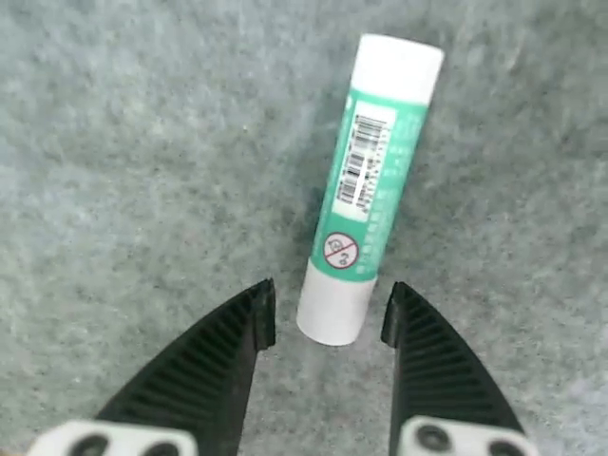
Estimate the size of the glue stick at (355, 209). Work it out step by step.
Physical size ≈ 8.8 cm
Edges: (318, 341), (404, 40)
Size in the image = √((404 - 318)² + (341 - 40)²) = 313 px
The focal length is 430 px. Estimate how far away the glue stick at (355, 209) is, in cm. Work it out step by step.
Distance from the camera = focal length · physical size / size in the image = 430 · 8.8 / 313 = 12.1 cm
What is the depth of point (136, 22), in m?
0.113
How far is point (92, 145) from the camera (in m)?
0.124
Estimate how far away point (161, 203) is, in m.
0.130
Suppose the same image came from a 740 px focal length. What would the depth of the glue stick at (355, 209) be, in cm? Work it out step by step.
Distance from the camera = focal length · physical size / size in the image = 740 · 8.8 / 313 = 20.8 cm
